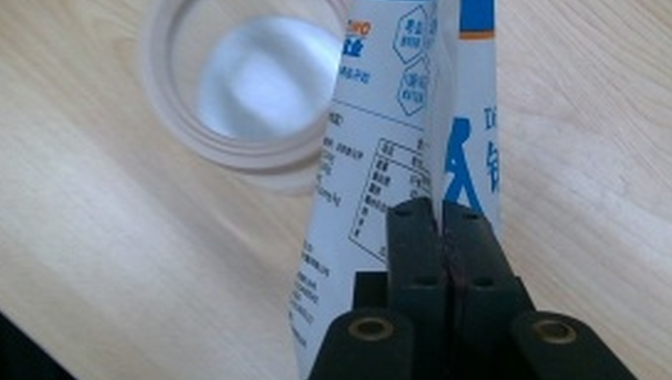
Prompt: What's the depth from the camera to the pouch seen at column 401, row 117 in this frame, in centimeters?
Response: It's 13.5 cm away.

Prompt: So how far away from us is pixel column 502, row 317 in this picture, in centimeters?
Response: Roughly 7.6 cm.

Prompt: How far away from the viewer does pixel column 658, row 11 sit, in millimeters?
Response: The camera is 271 mm from pixel column 658, row 11.

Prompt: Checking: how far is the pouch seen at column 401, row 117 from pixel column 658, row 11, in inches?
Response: That's roughly 8.6 in.

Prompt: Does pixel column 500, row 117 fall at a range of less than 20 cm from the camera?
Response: no

